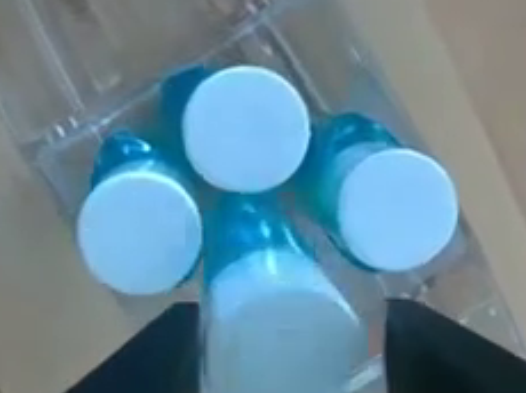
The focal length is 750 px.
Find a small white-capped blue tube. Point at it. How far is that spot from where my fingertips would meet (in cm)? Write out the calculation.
Where the fingertips would meet: pixel (307, 342), depth ≈ 10.9 cm
Small white-capped blue tube: pixel (140, 229), depth ≈ 13.3 cm
Forward = object depth - fingertip depth = 13.3 - 10.9 = 2.4 cm
Right of the fingertips ≈ -2.7 cm
Down from the fingertips ≈ -1.6 cm
Straight-line distance = sqrt(forward^2 + right^2 + down^2) = sqrt(2.4^2 + (-2.7)^2 + (-1.6)^2) = 4.0 cm
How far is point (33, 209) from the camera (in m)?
0.227
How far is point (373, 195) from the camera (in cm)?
13.5
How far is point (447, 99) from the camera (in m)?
0.230
